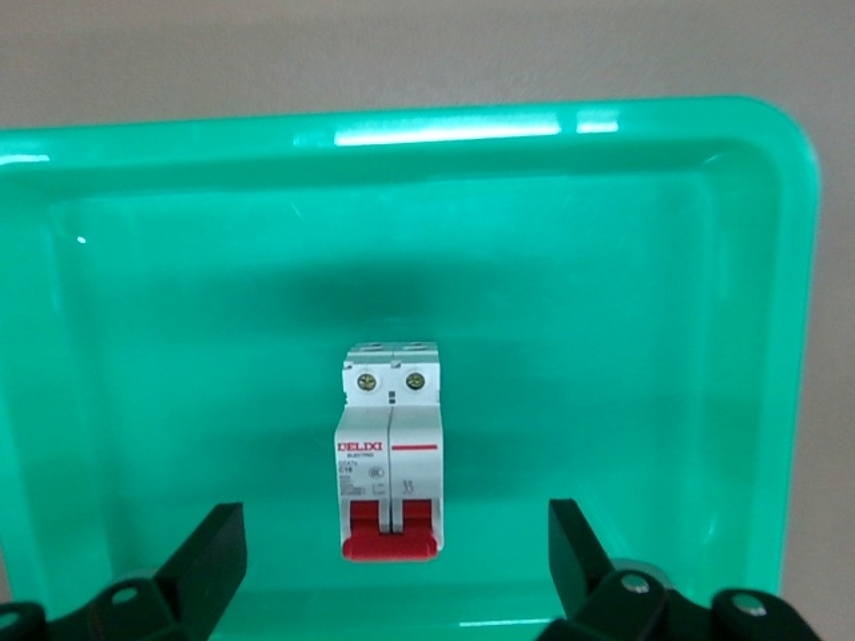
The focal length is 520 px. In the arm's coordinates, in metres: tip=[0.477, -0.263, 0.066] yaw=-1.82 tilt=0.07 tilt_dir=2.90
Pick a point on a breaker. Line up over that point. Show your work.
Breaker: pixel (390, 453)
Going straight down, the gripper lands at: (398, 494)
Gap right in the image ≈ -0.002 m
Gap up in the image ≈ 0.014 m
Image right, in the arm's axes = (cos(yaw), sin(yaw)) = (cos(-1.82), sin(-1.82)) = (-0.247, -0.969)
Image up, in the arm's axes = (-sin(yaw), cos(yaw)) = (0.969, -0.247)
Move = gap right × image right + gap up × image up = -0.002 × (-0.247, -0.969) + 0.014 × (0.969, -0.247) = (0.014, -0.002) m
Goal = tip + move = (0.477, -0.263) + (0.014, -0.002) = (0.491, -0.265) m
Distance to move = √(0.014² + (-0.002)²) = 0.014 m
Lined up to begin with (within 0.02 m)? 0.014 < 0.02, so yes
